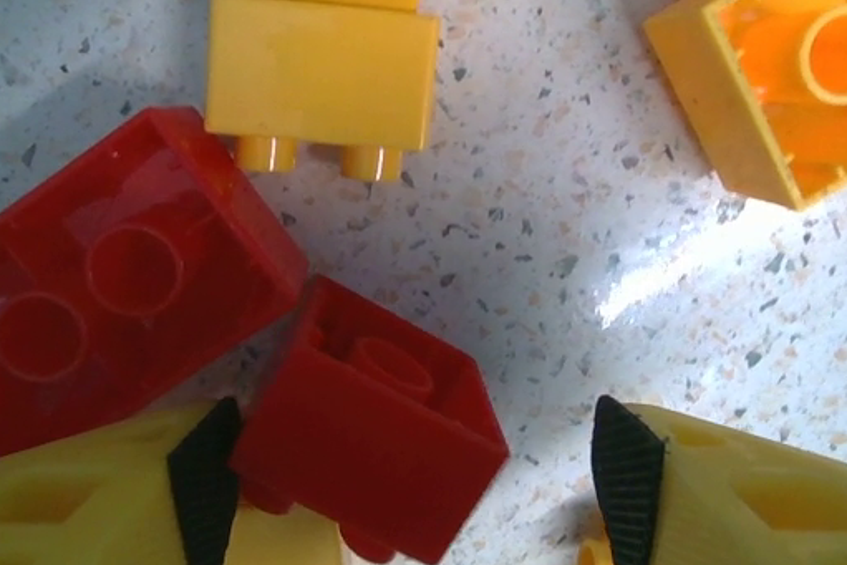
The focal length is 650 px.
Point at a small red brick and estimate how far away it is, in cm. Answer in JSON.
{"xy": [368, 439], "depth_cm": 8.5}
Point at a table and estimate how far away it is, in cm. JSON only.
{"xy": [542, 216], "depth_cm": 11.0}
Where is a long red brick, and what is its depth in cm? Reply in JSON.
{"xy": [62, 299], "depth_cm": 8.5}
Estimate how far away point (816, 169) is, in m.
0.091
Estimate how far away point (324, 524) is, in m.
0.101
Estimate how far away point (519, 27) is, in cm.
10.4
